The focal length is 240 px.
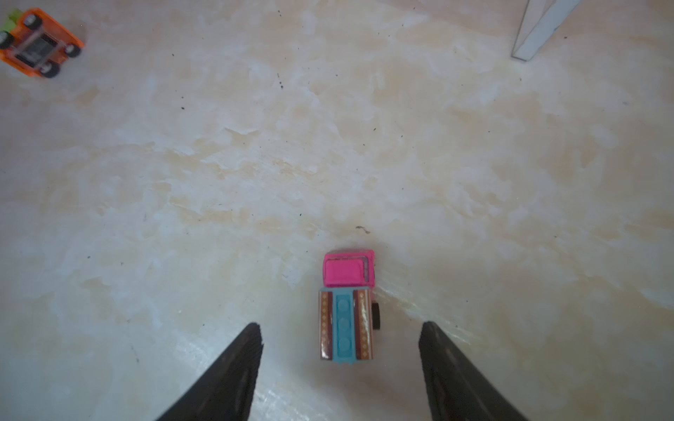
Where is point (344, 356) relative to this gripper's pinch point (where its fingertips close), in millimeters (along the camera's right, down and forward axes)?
(3, 16, 12)

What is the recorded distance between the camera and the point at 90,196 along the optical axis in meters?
0.169

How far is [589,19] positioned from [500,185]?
0.151 m

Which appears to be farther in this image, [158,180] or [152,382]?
[158,180]

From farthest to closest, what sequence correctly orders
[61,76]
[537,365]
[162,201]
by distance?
[61,76] → [162,201] → [537,365]

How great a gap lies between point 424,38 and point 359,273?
0.579 feet

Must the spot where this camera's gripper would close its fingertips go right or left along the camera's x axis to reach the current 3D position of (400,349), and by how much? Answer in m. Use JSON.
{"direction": "right", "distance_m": 0.035}

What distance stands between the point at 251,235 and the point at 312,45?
148 mm

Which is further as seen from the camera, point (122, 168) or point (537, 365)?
point (122, 168)

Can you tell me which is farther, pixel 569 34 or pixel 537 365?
pixel 569 34

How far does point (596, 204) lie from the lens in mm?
146

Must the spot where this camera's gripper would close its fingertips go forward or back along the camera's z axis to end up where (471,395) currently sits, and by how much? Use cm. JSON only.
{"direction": "back", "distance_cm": 3.3}

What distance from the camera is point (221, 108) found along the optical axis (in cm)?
18.1

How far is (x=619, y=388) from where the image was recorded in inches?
4.81

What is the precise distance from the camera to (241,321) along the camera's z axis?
5.59 inches

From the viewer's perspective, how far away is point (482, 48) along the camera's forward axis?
7.05 inches

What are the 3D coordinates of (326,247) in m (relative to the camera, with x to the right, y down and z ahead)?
(-0.008, 0.028, 0.150)

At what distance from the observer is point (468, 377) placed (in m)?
0.066

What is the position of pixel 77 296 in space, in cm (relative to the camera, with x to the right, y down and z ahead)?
(-17.0, 5.9, 15.2)

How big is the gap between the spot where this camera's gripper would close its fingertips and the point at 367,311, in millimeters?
21

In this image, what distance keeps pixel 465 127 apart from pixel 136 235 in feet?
0.774

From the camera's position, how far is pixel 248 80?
186 mm

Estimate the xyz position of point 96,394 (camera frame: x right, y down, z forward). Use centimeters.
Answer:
(-14.2, 10.6, 13.7)

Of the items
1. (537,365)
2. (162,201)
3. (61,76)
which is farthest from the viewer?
(61,76)

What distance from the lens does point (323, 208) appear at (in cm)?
15.6

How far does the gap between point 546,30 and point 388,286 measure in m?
0.182

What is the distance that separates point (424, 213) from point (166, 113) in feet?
0.672
